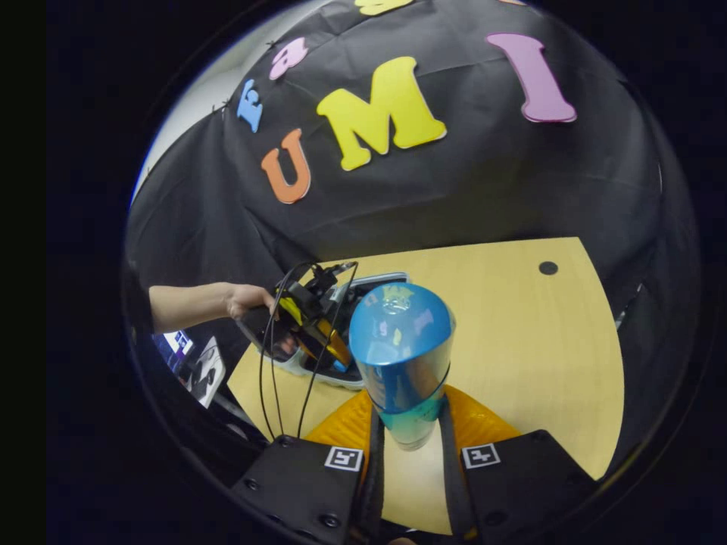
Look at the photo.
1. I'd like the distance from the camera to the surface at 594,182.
That's 14.0 inches.
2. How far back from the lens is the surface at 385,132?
Somewhere near 23.0 inches.
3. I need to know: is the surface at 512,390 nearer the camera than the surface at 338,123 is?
yes
